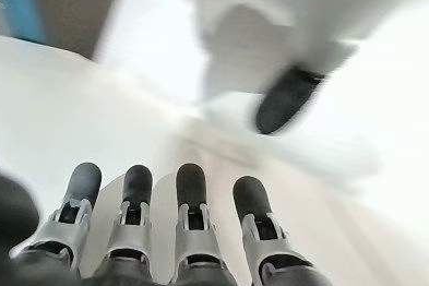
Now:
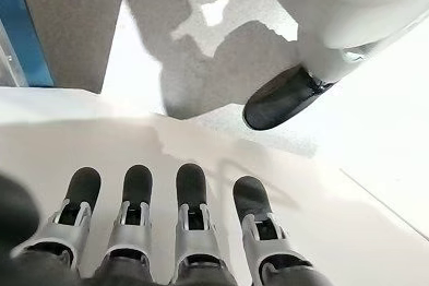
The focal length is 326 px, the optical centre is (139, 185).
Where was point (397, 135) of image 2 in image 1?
[390, 149]
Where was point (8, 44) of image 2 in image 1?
out of view
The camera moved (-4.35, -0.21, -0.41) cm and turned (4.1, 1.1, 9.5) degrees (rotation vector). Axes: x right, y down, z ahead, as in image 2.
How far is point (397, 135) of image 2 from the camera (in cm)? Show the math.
Match in image 1: (390, 149)
Lens distortion: small
Corrected for the turn = (390, 149) rotated by (-4.1, -1.1, -9.5) degrees = (371, 133)
Parallax in x = 371 - 397 = -26 px
Pixels from centre = 371 - 139 = 232 px
Depth = (focal length * move right - pixels from centre * move ahead) / parallax = (326 * (-4.35) - 232 * (-0.41)) / (-26) = (-1418.1 - (-95.12)) / (-26) = -1322.98 / (-26) = 50.9 cm
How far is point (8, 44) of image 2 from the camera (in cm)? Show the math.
Match in image 1: out of view, so can't triangulate
Depth by eye: about 35.6 cm
